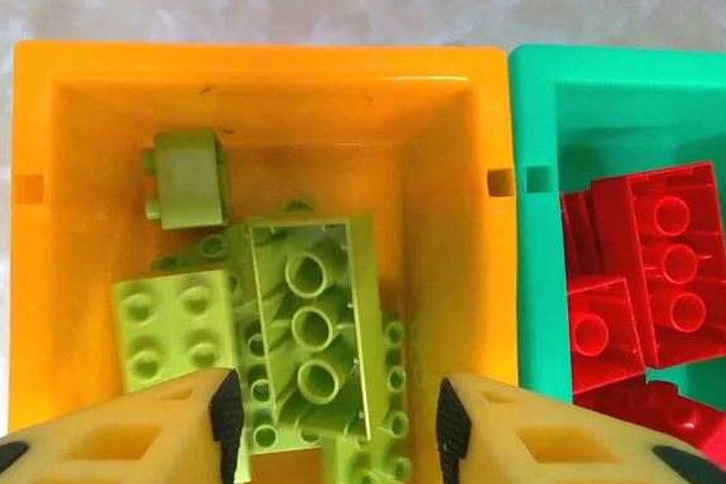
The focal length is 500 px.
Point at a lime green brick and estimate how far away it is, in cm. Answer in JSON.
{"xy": [186, 159], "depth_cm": 15.8}
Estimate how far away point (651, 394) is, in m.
0.158
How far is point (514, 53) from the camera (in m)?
0.127
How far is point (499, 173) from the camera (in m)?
0.124
